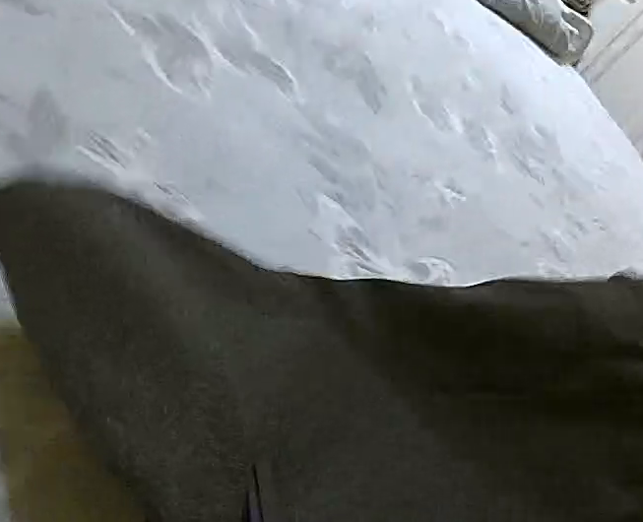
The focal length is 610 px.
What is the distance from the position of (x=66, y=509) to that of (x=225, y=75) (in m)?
0.324

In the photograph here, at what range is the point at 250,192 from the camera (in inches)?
14.02

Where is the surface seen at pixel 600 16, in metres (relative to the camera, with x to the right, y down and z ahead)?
(1.028, -0.893, 1.908)

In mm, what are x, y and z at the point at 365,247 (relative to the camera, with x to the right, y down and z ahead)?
(28, -9, 389)

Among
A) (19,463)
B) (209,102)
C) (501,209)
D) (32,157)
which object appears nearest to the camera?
(19,463)

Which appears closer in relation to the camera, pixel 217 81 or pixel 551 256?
pixel 217 81

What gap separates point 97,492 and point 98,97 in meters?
0.230

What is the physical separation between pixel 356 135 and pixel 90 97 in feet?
0.715

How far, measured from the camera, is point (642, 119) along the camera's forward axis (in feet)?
5.611

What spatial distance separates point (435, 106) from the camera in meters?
0.615

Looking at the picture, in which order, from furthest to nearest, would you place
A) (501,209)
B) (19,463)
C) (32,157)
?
1. (501,209)
2. (32,157)
3. (19,463)

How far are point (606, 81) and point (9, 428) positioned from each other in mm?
2107

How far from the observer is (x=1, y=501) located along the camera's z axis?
176 mm

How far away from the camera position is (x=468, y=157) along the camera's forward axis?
22.87 inches

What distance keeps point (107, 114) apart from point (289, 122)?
0.143 meters

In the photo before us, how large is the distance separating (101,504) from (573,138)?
0.933 m

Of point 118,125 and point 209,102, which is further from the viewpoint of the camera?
point 209,102

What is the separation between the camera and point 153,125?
34.3cm

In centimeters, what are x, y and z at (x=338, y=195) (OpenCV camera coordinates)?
(1.2, -4.4, 40.7)

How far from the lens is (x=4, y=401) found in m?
0.198

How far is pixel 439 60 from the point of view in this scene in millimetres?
729

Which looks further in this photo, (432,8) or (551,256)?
(432,8)

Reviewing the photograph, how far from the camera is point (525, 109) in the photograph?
2.733 ft
